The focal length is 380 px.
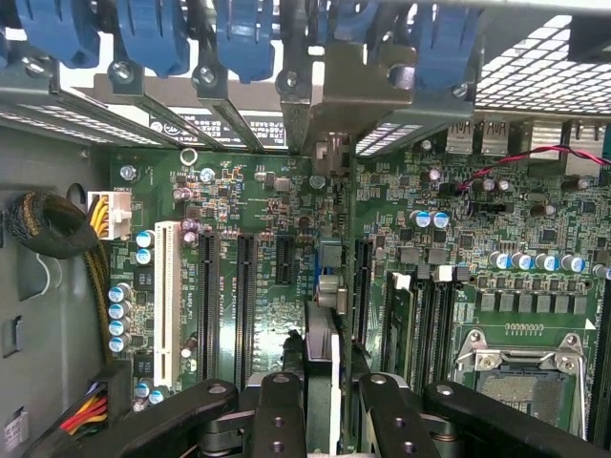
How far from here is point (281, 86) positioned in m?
0.092

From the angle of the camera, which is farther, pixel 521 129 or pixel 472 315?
pixel 472 315

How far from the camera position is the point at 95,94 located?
10.1 cm

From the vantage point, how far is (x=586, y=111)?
159mm

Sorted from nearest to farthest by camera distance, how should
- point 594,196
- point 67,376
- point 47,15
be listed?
point 47,15
point 67,376
point 594,196

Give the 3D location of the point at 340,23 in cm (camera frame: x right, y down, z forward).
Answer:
(0.8, -4.6, 8.1)

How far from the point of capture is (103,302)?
202mm

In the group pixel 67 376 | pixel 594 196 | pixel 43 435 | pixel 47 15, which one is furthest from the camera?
pixel 594 196

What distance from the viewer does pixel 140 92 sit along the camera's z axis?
0.093 metres

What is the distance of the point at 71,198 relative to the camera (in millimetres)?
182

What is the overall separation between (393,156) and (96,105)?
0.471 ft

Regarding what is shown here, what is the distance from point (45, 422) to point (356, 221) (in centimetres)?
17.7

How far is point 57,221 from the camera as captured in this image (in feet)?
0.502

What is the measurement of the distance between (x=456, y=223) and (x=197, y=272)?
0.476ft

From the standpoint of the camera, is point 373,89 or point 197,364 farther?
point 197,364

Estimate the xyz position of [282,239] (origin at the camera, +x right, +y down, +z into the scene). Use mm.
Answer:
(-12, 3, 202)

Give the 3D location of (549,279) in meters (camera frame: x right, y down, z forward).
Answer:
(0.138, 0.026, 0.210)

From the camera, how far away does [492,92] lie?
14.1 centimetres

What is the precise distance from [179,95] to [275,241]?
0.114 meters

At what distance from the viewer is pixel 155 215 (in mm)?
203

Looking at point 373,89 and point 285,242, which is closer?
point 373,89

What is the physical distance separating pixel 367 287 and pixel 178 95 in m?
0.140

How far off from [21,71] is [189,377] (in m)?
0.170
